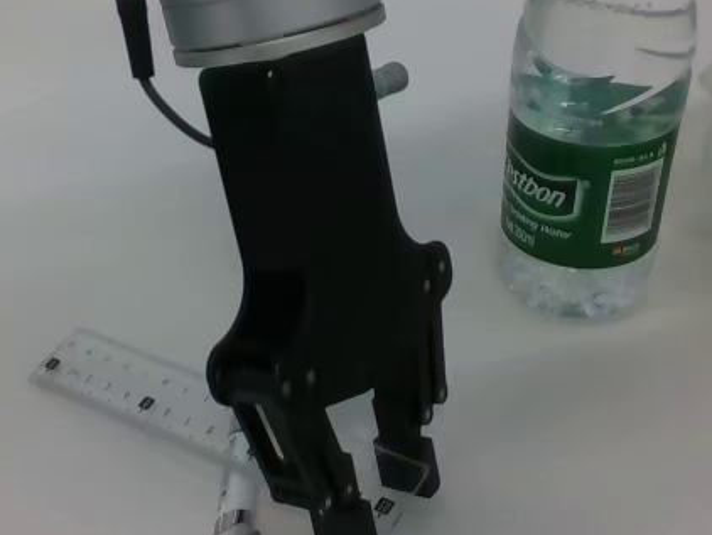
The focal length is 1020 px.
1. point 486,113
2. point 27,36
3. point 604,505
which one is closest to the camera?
point 604,505

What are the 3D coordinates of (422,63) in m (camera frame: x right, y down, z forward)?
(0.037, -0.114, 0.575)

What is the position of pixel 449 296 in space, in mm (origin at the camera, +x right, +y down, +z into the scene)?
(38, 12, 417)

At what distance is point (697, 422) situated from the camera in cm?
36.3

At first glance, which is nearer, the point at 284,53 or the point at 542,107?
the point at 284,53

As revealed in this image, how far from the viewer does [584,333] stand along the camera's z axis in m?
0.400

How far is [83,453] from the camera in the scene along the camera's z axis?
355 millimetres

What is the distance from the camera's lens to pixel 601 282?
0.390m

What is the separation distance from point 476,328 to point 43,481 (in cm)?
17.1

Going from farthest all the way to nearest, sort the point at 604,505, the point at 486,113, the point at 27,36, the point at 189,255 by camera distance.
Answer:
the point at 27,36 → the point at 486,113 → the point at 189,255 → the point at 604,505

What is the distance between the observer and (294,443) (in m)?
0.257

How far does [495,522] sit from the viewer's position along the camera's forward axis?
1.085 feet

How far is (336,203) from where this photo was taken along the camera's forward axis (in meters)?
0.248

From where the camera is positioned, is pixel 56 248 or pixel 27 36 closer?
pixel 56 248

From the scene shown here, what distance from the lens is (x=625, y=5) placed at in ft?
1.084

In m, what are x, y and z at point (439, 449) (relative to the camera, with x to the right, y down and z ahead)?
(0.029, 0.063, 0.355)

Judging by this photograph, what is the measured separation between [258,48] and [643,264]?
21.4 centimetres

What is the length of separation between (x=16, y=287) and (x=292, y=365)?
0.221 meters

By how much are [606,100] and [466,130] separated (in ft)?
0.582

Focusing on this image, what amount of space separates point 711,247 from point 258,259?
0.827 ft

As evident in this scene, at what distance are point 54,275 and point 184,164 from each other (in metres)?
0.097

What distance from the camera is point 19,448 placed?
0.358m

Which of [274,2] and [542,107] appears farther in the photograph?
[542,107]
